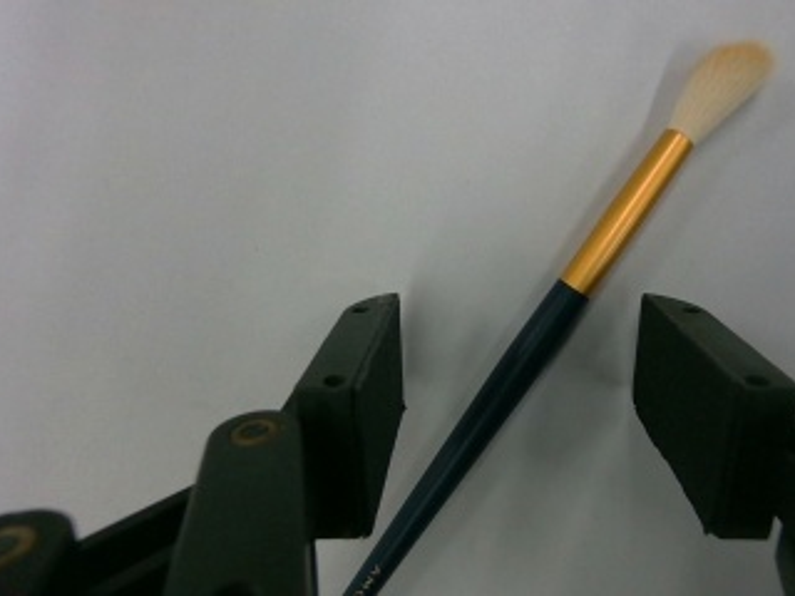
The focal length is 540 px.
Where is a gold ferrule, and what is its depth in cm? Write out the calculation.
Pixel: (614, 229)
Opposite edges: (574, 288), (680, 135)
Size in pixels = √((680 − 574)² + (288 − 135)²) = 186 px
Physical size ≈ 3.8 cm
Distance from the camera = focal length × physical size ÷ size in pixels = 540 × 3.8 ÷ 186 = 11.0 cm
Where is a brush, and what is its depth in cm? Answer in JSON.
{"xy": [731, 73], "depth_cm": 10.8}
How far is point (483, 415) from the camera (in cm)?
11.7
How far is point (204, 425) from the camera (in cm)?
12.4
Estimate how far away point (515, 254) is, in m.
0.12
